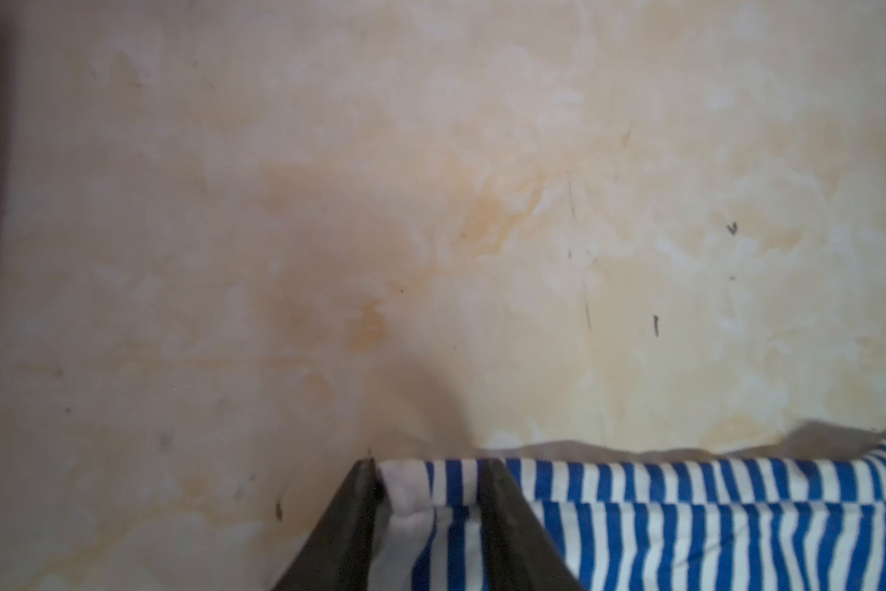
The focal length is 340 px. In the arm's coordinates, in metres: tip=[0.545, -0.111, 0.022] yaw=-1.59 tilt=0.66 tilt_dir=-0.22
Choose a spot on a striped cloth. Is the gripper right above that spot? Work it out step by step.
Striped cloth: pixel (767, 525)
Where the gripper would land: (423, 478)
Gap right in the picture ≈ 0.107 m
Gap up in the picture ≈ -0.018 m
Picture right, in the arm's axes = (cos(yaw), sin(yaw)) = (cos(-1.59), sin(-1.59)) = (-0.019, -1.000)
Picture up, in the arm's axes = (-sin(yaw), cos(yaw)) = (1.000, -0.019)
Move = gap right × picture right + gap up × picture up = 0.107 × (-0.019, -1.000) + (-0.018) × (1.000, -0.019) = (-0.020, -0.107) m
New position = tip + move = (0.545, -0.111) + (-0.020, -0.107) = (0.525, -0.218) m
Distance to move = √((-0.020)² + (-0.107)²) = 0.109 m
Lined up (within 0.02 m)? 0.109 ≥ 0.02, so no
